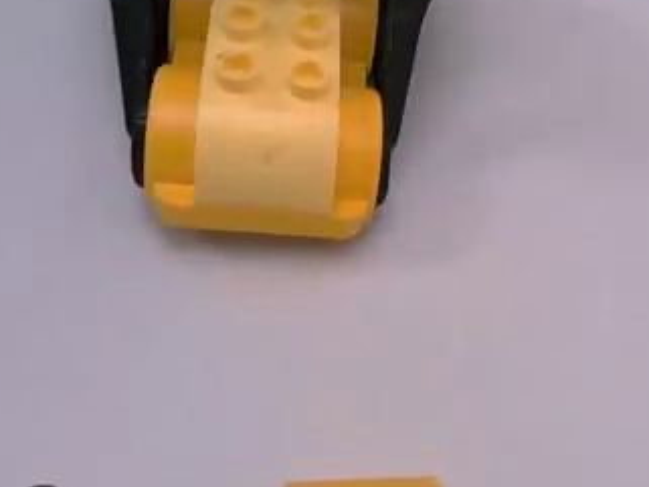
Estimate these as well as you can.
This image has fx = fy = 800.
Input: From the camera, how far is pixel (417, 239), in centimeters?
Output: I'd say 21.6 centimeters.
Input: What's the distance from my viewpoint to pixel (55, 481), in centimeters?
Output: 17.6 centimeters.
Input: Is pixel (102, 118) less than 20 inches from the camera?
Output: yes
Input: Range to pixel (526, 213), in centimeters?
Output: 22.4 centimeters or so.
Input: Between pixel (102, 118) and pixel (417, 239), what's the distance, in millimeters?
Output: Somewhere around 95 millimeters.
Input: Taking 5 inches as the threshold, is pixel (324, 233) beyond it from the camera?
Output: yes
